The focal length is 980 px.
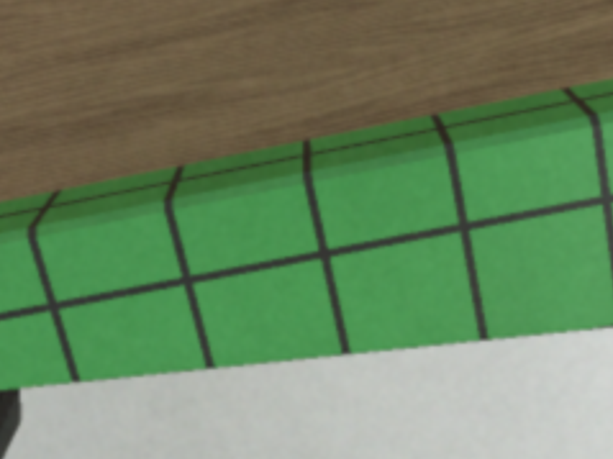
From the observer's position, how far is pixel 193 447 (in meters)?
0.25

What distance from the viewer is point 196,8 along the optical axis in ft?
3.39

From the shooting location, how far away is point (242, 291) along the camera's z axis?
0.23 meters

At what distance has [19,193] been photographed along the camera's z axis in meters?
1.11

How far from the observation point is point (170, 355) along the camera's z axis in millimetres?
241
